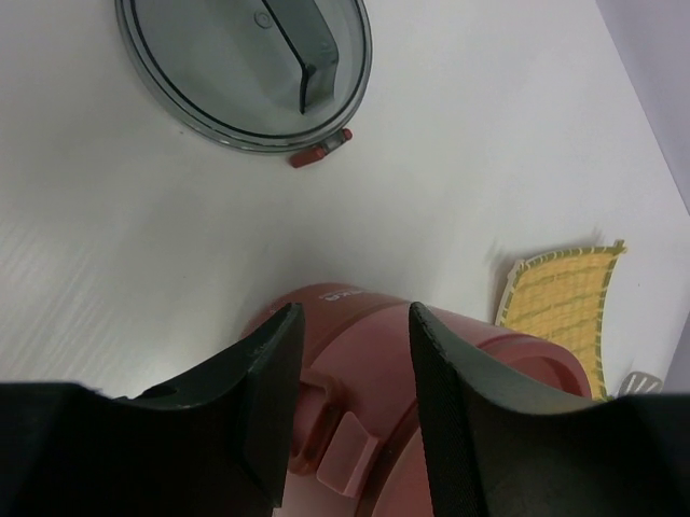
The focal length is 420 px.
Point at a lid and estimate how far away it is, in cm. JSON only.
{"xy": [266, 75], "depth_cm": 23.0}
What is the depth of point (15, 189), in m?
0.202
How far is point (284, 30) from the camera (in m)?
0.204
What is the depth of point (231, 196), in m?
0.261
